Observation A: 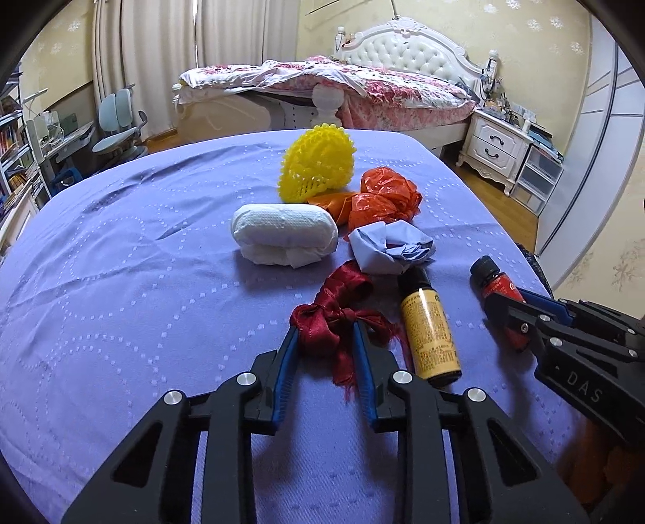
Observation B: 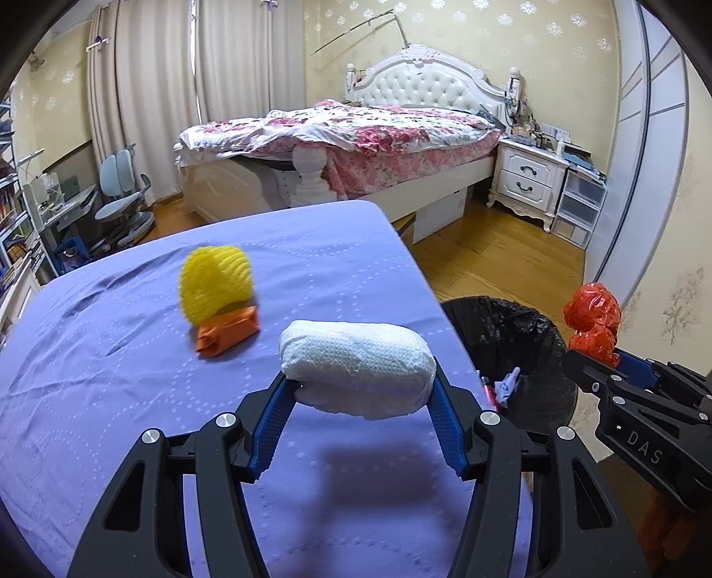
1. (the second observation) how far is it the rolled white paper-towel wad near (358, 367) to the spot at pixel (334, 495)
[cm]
8.8
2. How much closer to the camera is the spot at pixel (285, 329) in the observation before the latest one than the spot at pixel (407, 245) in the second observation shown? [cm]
111.6
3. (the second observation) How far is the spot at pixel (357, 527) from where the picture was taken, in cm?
10.5
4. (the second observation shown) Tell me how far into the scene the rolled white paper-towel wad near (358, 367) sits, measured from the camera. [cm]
9.2
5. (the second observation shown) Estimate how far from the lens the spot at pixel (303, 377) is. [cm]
9.4
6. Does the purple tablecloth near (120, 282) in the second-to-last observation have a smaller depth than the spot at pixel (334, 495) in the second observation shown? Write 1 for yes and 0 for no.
0
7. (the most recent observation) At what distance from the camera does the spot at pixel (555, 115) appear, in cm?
133.6
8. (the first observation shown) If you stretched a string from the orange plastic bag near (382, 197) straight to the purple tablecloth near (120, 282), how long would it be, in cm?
20.6
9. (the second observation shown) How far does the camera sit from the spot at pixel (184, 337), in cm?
20.6
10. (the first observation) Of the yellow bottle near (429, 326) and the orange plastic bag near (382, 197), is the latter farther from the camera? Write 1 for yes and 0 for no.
1
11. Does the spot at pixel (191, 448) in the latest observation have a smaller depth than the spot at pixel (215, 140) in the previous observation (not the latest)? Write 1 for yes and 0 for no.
1
